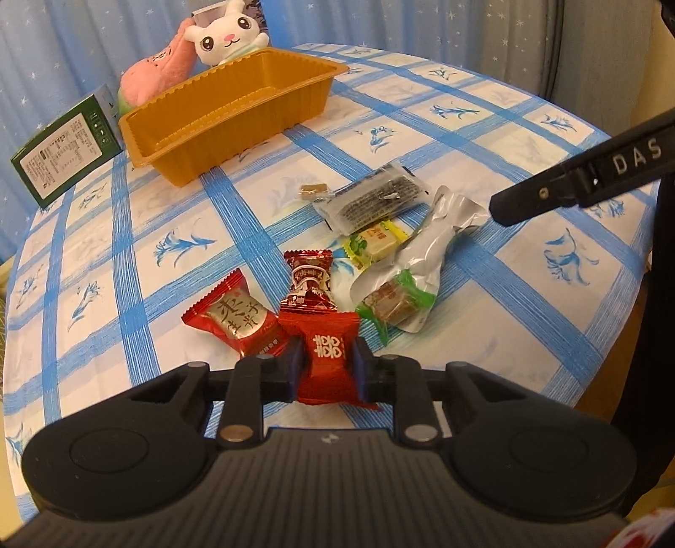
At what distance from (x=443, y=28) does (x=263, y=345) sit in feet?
3.684

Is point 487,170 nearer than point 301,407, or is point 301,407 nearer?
point 301,407

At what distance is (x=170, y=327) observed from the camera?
0.676 ft

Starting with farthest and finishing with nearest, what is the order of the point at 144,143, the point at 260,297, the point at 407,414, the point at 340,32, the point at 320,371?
the point at 340,32 > the point at 144,143 > the point at 260,297 > the point at 320,371 > the point at 407,414

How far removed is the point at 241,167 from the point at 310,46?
59.2cm

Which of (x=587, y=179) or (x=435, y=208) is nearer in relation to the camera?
(x=587, y=179)

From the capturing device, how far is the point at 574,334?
0.502ft

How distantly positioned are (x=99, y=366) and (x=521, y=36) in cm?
145.1

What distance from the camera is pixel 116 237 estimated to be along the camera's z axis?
287 millimetres

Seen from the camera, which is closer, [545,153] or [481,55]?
[545,153]

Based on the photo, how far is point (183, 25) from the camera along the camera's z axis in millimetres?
424

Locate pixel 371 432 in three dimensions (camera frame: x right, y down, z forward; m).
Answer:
(0.009, 0.036, 0.061)

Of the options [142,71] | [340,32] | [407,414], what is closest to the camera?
[407,414]

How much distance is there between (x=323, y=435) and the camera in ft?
0.197

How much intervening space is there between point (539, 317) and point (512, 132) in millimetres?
243

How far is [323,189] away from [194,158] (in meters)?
0.159

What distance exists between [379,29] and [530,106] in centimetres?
61.5

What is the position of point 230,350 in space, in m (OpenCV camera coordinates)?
(-0.062, 0.053, 0.188)

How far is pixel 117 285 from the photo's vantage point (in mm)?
242

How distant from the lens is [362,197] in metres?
0.228

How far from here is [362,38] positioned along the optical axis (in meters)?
0.740

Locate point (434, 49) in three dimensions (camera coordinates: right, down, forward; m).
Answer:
(0.357, -0.735, 0.831)

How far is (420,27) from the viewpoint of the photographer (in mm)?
754
